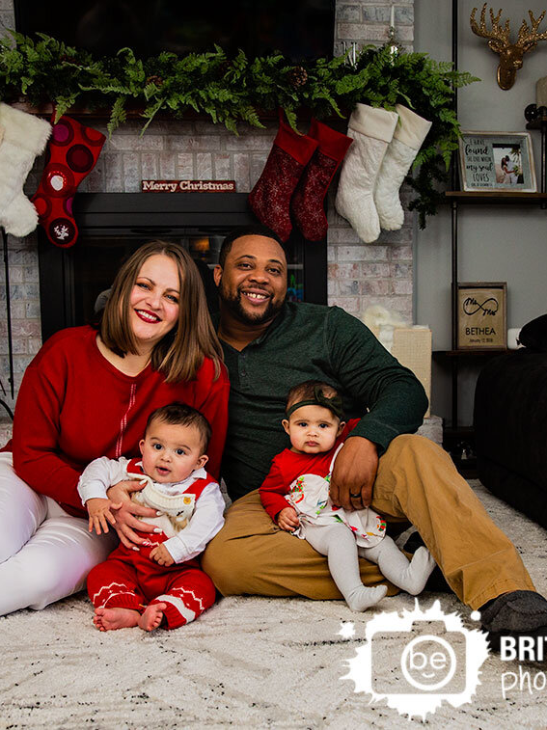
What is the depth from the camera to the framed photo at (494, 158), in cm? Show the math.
Edges: (459, 162), (534, 162)
Real span across the line of sight ~ 33.2 cm
Apparent span = 534 - 459 = 75 px
Focal length ~ 710 px
Depth = focal length * real span / apparent span = 710 * 33.2 / 75 = 314.3 cm
